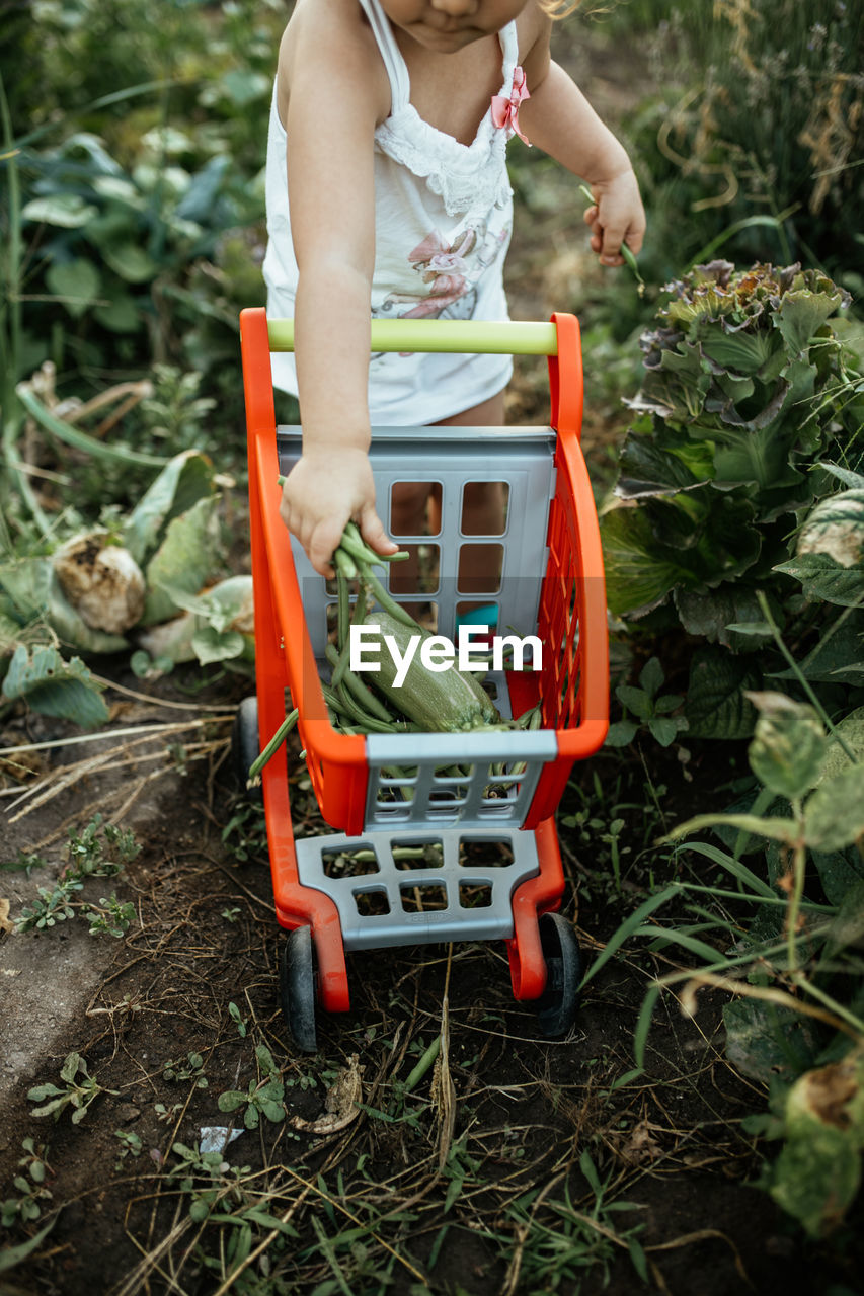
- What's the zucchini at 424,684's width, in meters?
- Side to side, the width of the zucchini at 424,684 is about 0.05 meters.
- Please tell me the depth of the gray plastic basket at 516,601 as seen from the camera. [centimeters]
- The depth of the gray plastic basket at 516,601 is 119 centimeters.
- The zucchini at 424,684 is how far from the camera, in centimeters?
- The zucchini at 424,684 appears at a camera distance of 107 centimeters.
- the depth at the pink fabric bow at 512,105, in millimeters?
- The pink fabric bow at 512,105 is at a depth of 1135 millimeters.
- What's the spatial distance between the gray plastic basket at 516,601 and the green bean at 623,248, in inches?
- A string stretched from the gray plastic basket at 516,601 to the green bean at 623,248 would measure 13 inches.
